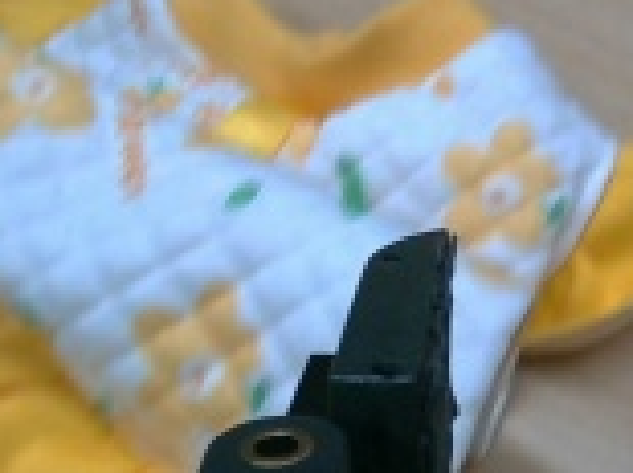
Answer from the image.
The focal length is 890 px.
| the garment at (x=132, y=214) z-depth (cm) | 18.6 |
| depth reading for pixel (x=390, y=324) (cm) | 8.2 |
| depth reading for pixel (x=116, y=295) (cm) | 18.3 |
